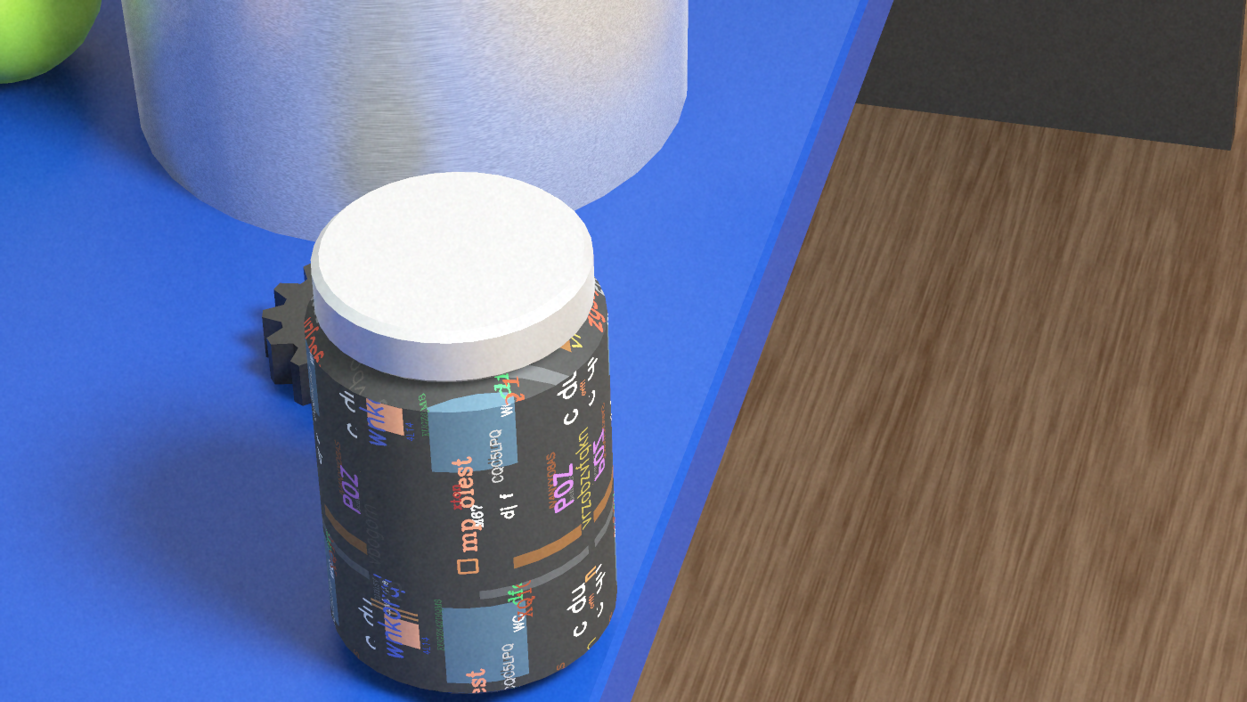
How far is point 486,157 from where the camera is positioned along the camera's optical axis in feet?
3.62

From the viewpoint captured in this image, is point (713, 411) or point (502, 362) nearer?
point (502, 362)

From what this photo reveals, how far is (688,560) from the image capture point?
2356mm

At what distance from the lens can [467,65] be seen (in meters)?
1.08

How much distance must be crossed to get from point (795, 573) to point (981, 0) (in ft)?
1.63

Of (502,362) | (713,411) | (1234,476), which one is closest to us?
(502,362)

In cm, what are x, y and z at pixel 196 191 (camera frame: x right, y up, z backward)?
(-12.3, 4.6, -114.0)

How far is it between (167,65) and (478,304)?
0.786 feet

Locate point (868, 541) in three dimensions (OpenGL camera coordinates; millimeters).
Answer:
(147, -114, -2366)

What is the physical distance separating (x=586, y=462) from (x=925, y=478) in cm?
148.1

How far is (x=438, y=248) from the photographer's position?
36.51 inches

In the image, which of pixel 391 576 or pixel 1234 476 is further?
pixel 1234 476

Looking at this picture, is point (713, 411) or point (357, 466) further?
point (713, 411)

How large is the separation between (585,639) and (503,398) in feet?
0.29

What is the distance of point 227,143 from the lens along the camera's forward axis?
111.6 centimetres

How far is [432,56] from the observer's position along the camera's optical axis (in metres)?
1.08

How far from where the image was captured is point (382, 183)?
1105 mm

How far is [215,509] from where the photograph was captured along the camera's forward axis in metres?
1.03

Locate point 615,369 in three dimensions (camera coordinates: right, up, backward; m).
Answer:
(-0.002, -0.005, -1.074)

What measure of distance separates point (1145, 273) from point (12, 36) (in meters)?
1.50

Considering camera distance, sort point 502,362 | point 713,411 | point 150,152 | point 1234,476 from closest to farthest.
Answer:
point 502,362 < point 713,411 < point 150,152 < point 1234,476

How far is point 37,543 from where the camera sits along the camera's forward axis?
3.356 ft

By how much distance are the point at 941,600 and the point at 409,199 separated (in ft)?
4.63
